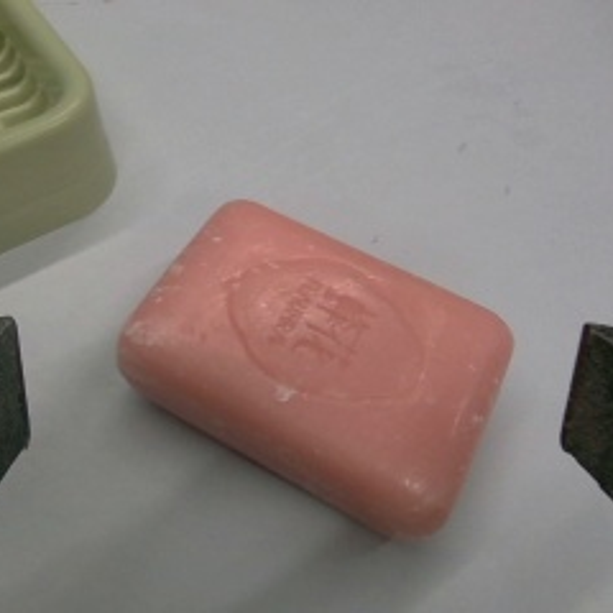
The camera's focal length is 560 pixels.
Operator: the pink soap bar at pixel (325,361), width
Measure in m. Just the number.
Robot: 0.051
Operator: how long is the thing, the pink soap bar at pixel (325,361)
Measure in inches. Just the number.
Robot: 2.9
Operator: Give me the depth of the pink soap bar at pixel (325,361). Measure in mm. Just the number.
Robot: 114
